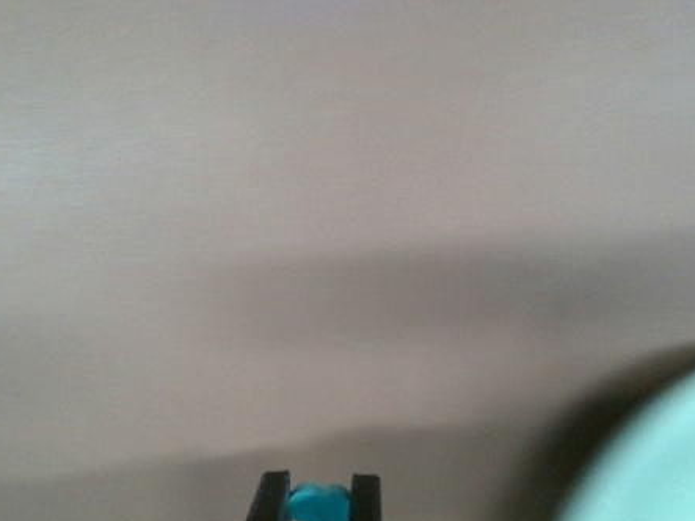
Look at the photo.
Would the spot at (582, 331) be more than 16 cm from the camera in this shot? Yes.
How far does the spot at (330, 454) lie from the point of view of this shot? 20.6 cm.
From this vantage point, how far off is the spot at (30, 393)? 19.8 cm.
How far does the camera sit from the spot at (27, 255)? 19.4 cm.
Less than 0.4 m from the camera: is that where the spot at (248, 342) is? Yes.
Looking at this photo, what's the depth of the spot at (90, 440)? 20.0 cm.
